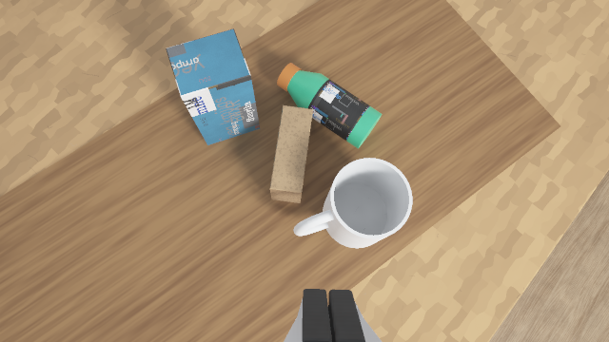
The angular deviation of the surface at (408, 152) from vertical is 90°.
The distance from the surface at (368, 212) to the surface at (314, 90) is 5.7 inches.
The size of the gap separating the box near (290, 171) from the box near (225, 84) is 1.0 inches.
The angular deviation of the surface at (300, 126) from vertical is 90°.
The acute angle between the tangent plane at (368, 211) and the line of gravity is 90°.
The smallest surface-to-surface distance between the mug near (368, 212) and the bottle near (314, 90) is 1.3 inches.
